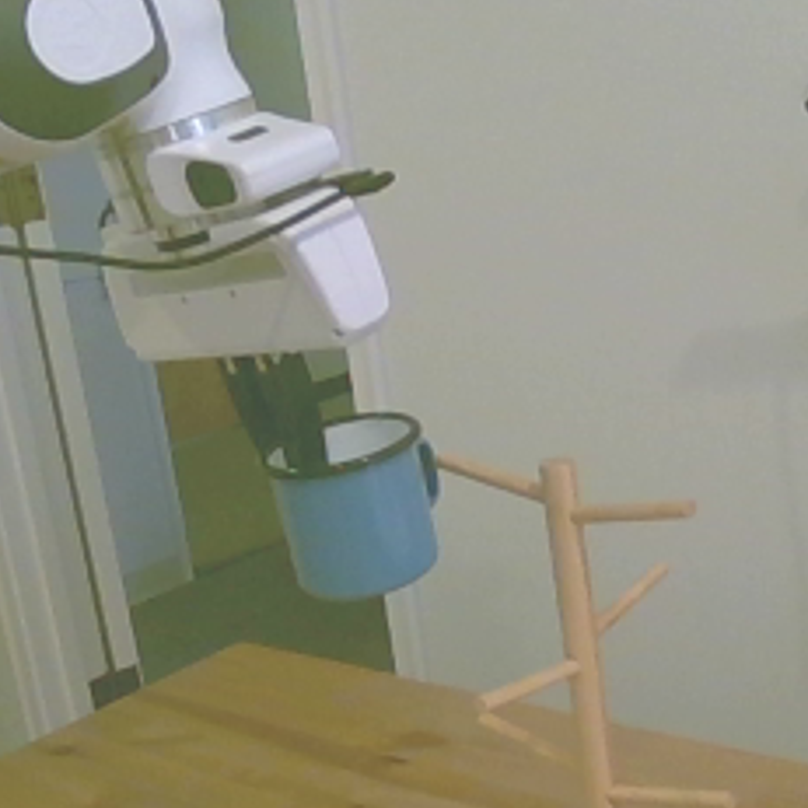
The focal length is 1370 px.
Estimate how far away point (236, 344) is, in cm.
73.6
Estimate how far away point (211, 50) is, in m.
0.681
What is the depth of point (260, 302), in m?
0.703
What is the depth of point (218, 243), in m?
0.704
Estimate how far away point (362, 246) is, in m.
0.676
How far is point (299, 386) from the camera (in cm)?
75.0
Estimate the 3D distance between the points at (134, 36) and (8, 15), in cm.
6.1
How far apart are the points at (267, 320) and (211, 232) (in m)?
0.052
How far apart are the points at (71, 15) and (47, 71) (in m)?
0.030
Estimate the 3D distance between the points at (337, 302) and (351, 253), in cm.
2.7
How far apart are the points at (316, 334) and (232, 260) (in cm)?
6.5
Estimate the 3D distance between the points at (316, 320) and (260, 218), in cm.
5.6
